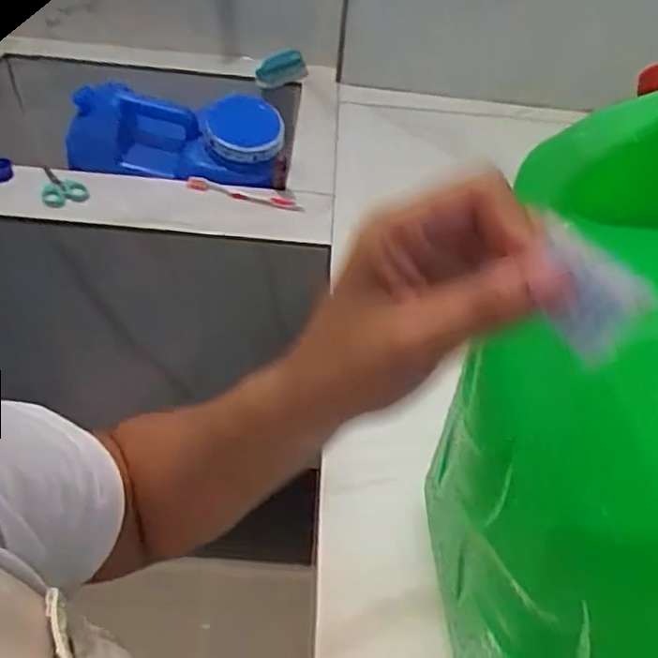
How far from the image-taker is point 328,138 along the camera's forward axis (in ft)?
4.12

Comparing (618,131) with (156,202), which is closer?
(618,131)

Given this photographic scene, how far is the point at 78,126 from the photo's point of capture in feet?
3.37

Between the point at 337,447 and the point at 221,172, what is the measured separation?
52.0 cm

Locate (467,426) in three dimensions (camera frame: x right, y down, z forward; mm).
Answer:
(91, 65, 444)

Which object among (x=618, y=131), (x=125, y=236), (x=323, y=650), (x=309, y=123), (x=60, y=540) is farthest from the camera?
(x=309, y=123)

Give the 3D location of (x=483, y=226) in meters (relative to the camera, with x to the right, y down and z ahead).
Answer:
(0.049, -0.033, 0.214)

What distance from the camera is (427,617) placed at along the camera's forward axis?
0.55m

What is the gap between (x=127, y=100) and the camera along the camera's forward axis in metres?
1.01

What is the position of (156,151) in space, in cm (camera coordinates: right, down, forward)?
(-26.5, -27.2, 103.0)

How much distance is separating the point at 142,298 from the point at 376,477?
20.89 inches

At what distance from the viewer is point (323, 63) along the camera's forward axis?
1386mm

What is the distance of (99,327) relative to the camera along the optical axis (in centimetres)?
110.3

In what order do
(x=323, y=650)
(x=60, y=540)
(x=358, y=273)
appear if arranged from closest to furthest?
(x=358, y=273) < (x=60, y=540) < (x=323, y=650)

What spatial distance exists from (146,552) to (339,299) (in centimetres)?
25.3

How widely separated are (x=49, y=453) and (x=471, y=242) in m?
0.23

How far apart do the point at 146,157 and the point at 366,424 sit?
59.2cm

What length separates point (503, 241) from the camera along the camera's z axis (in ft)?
0.69

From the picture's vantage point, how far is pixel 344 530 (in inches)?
24.63

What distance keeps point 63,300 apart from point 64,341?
113 millimetres

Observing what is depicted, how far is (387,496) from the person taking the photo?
640 mm

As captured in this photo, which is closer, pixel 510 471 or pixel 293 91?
pixel 510 471

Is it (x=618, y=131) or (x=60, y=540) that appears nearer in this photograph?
(x=60, y=540)
